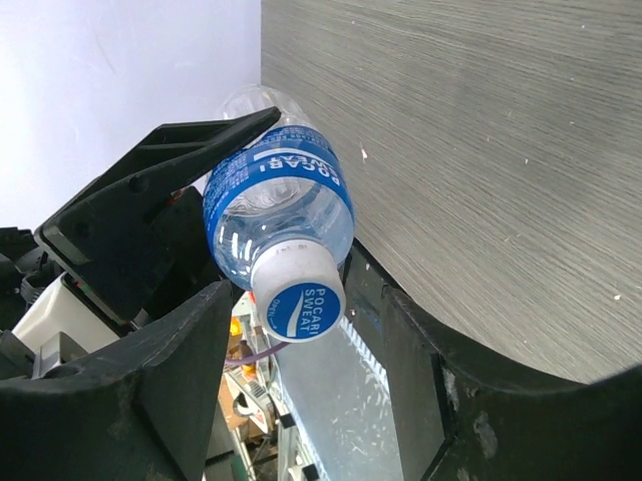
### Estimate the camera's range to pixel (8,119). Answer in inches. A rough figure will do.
25 in

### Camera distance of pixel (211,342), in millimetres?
118 mm

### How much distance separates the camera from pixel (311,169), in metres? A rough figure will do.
0.18 m

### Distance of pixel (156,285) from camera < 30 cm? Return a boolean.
true

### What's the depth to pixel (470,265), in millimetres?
338 mm

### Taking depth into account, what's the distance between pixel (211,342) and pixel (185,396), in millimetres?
25 mm

